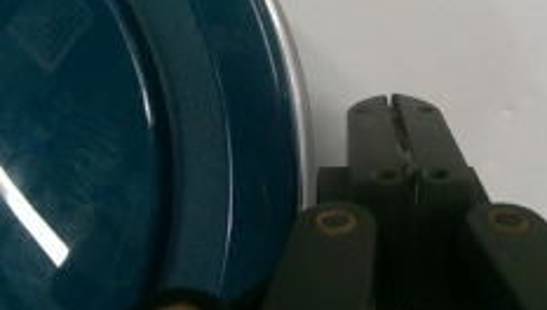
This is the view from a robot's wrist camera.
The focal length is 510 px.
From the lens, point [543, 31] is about 5.0 inches away.
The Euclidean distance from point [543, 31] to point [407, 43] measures 1.5 inches.
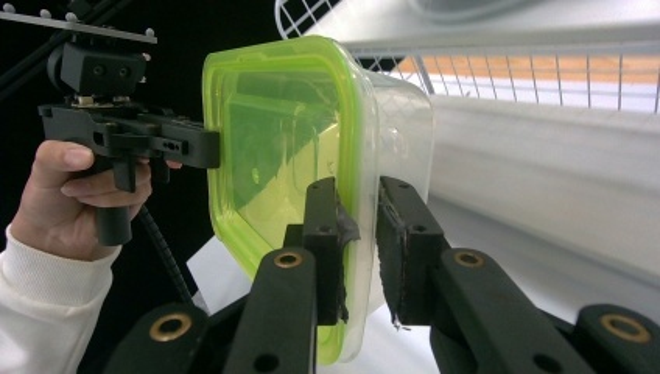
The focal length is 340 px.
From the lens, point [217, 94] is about 8.2 inches away.
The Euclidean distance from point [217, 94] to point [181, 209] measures 43.3 inches.
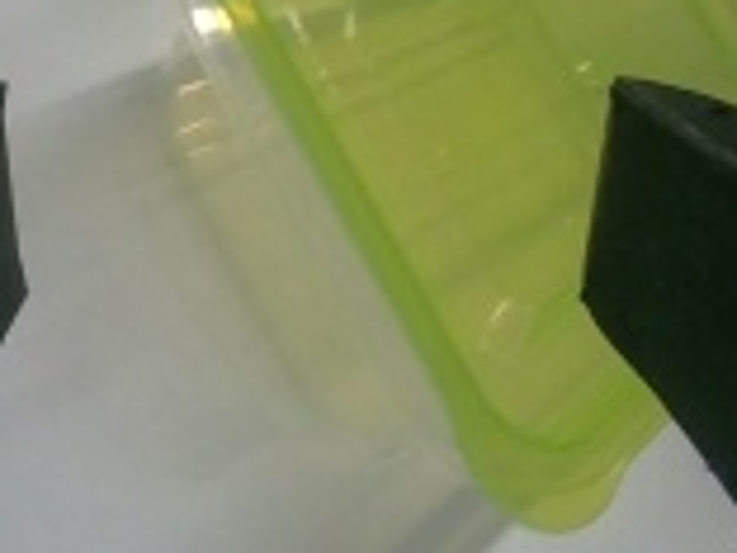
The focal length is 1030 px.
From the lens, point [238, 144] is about 7.9 inches away.
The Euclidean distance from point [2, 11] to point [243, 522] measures 4.0 inches.
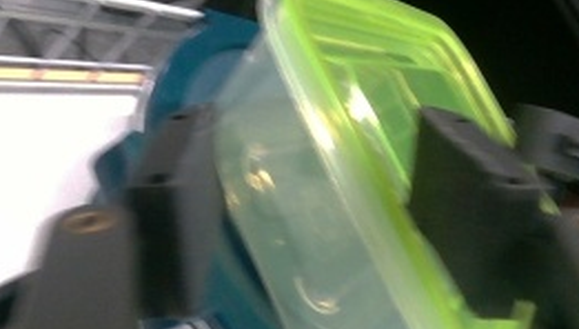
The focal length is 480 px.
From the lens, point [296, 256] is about 5.1 inches away.
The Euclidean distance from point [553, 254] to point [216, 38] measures 5.2 inches.
